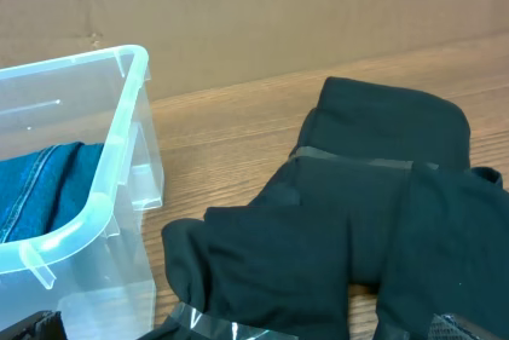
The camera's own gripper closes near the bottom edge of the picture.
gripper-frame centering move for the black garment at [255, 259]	right by 0.6 cm, down by 7.8 cm
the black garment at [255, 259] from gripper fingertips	16.5 cm
